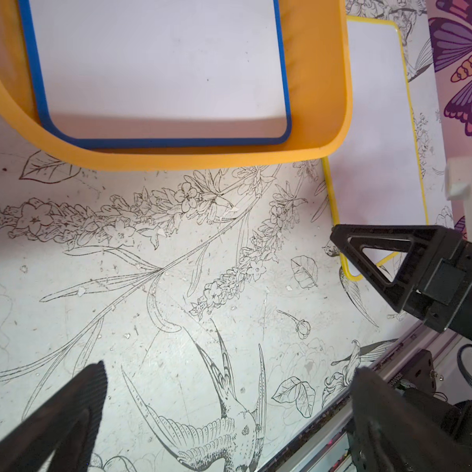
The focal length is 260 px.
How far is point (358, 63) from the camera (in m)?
0.342
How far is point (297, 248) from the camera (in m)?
0.292
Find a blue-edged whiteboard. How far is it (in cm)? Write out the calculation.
Location: (157, 72)
Edge pixels: (31, 74), (285, 74)
Apparent size = 285 - 31 = 254 px
Physical size ≈ 21.5 cm
Distance = focal length * physical size / apparent size = 260 * 21.5 / 254 = 22.0 cm
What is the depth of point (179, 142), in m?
0.216
